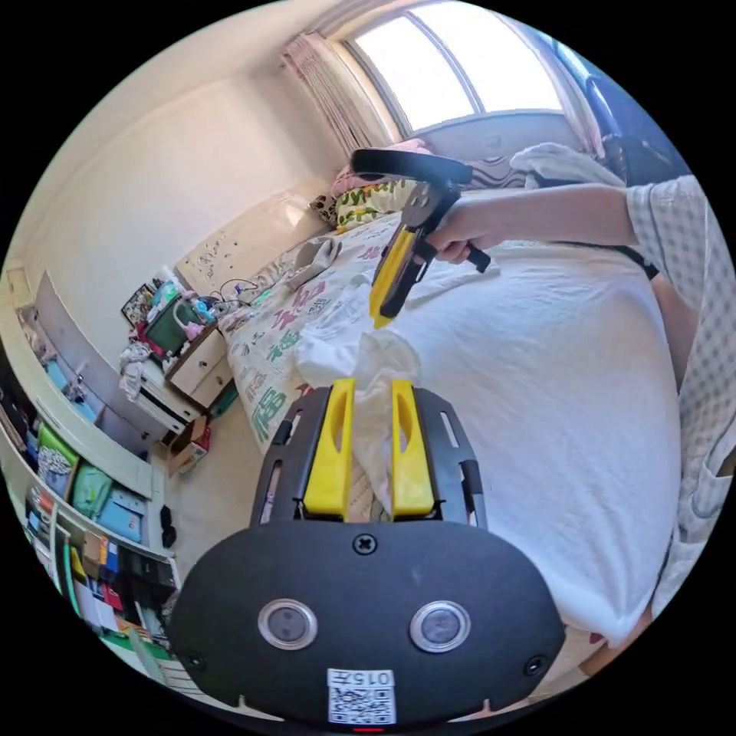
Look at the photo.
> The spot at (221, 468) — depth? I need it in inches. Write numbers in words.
Forty-five inches
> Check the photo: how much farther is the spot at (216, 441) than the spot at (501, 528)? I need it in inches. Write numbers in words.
Forty-eight inches
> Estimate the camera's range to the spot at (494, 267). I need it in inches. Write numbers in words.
Fourteen inches
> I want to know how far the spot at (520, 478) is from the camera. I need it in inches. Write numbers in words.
Six inches
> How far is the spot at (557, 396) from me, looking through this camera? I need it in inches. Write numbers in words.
Seven inches
